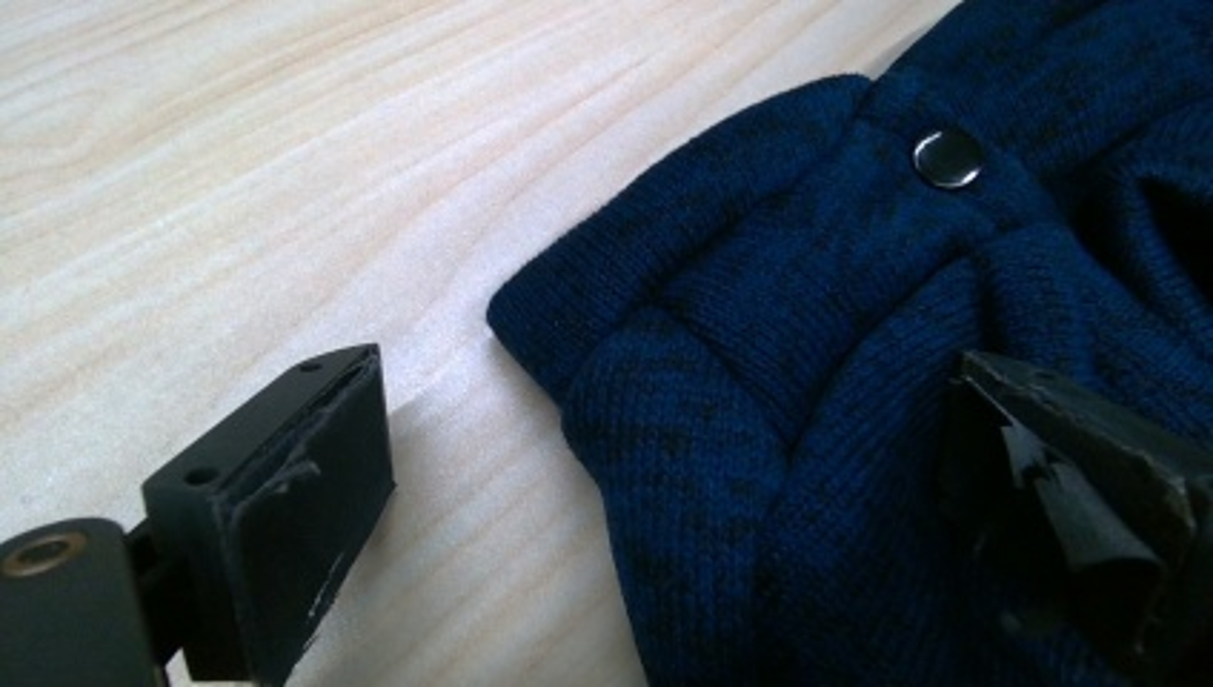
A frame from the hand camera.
- In this picture, how far from the camera is the small metal snap?
- 10.1 cm
- Determine the physical width of the small metal snap.
- 1.1 cm
